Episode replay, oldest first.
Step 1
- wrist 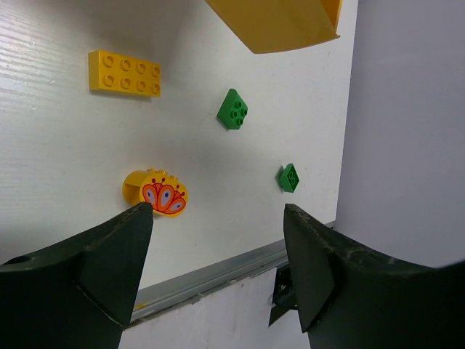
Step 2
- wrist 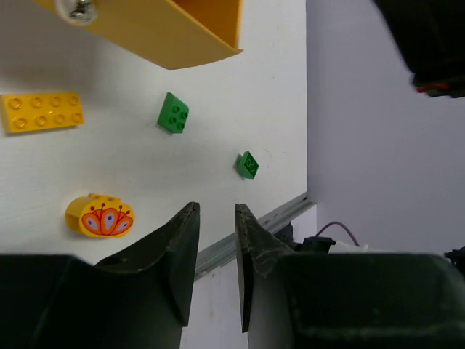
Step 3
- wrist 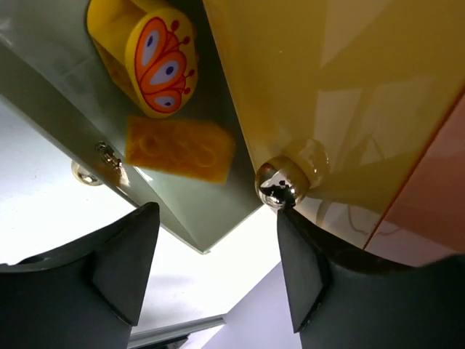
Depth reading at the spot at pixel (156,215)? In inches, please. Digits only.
5.7

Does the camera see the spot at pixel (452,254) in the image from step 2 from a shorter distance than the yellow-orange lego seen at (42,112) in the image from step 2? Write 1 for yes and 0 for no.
0

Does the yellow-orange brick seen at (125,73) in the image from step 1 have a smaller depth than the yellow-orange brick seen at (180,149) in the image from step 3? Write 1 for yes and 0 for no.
0

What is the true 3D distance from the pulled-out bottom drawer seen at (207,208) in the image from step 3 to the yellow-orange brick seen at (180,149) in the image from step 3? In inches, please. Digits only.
3.0

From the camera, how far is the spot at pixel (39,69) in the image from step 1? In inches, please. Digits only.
8.7

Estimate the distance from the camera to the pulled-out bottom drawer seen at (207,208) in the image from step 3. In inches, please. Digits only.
9.0

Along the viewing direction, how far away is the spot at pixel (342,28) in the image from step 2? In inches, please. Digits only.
29.6

